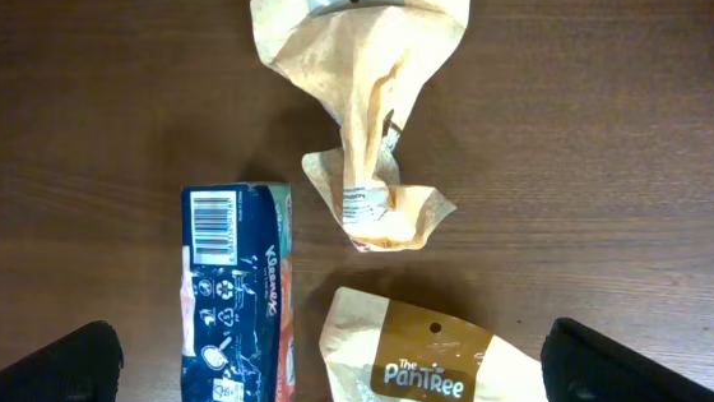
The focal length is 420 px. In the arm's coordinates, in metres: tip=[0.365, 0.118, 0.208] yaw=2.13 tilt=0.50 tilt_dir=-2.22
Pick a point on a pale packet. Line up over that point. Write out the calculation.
Pale packet: at (423, 370)
Spot straight below the gripper: (392, 254)
Error right in the image ≈ 0.021 m
Error up in the image ≈ -0.082 m
Image right, in the arm's axes = (cos(yaw), sin(yaw)) = (cos(2.13), sin(2.13)) = (-0.531, 0.848)
Image up, in the arm's axes = (-sin(yaw), cos(yaw)) = (-0.848, -0.531)
Move = error right × image right + error up × image up = 0.021 × (-0.531, 0.848) + (-0.082) × (-0.848, -0.531) = (0.058, 0.061) m
Goal = tip + move = (0.365, 0.118) + (0.058, 0.061) = (0.423, 0.179) m
Length of the move = √(0.058² + 0.061²) = 0.084 m
Already lined up (within 0.02 m)? 0.084 ≥ 0.02, so no
